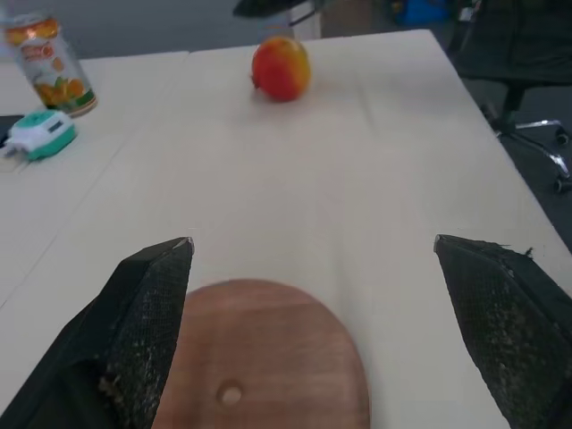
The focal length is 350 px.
Question: The surface at (555, 331) to the surface at (129, 264), how far? [centimeters] Digits only.
Answer: 8.3

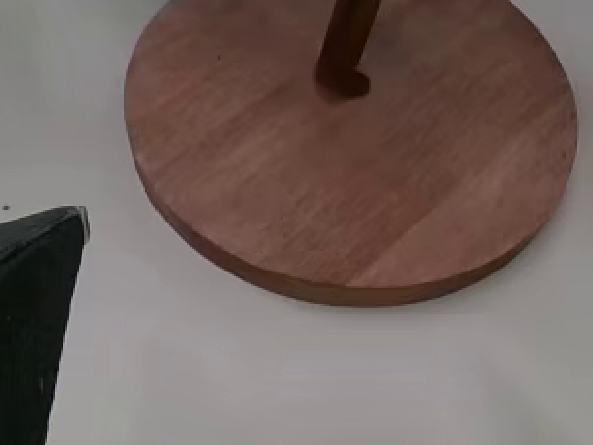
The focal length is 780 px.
Question: The surface at (368, 261) to the surface at (491, 65), how far? [centimeters] Digits only.
Answer: 8.4

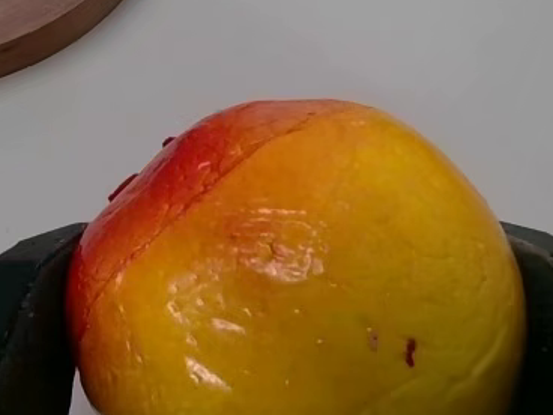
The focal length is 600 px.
Question: The surface at (457, 289) to the surface at (155, 333), how far? [centimeters] Digits only.
Answer: 3.4

